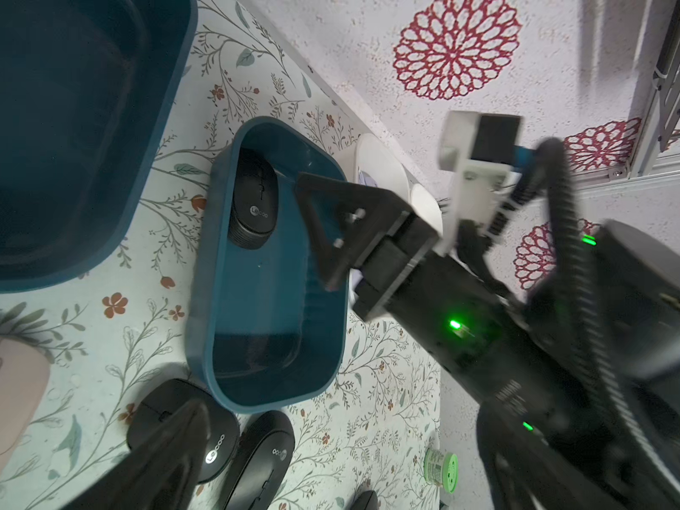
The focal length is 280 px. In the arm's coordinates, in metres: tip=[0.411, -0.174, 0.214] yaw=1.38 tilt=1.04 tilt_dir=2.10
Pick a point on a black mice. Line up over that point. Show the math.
Black mice: at (174, 392)
Where the gripper would land: (132, 346)
Gap right in the image ≈ 0.027 m
Gap up in the image ≈ -0.034 m
Image right, in the arm's axes = (cos(yaw), sin(yaw)) = (cos(1.38), sin(1.38)) = (0.190, 0.982)
Image up, in the arm's axes = (-sin(yaw), cos(yaw)) = (-0.982, 0.190)
Move = gap right × image right + gap up × image up = 0.027 × (0.190, 0.982) + (-0.034) × (-0.982, 0.190) = (0.039, 0.020) m
New position = tip + move = (0.411, -0.174) + (0.039, 0.020) = (0.450, -0.154) m
Distance to move = √(0.039² + 0.020²) = 0.044 m
Lined up before moving (within 0.02 m)? 0.044 ≥ 0.02, so no
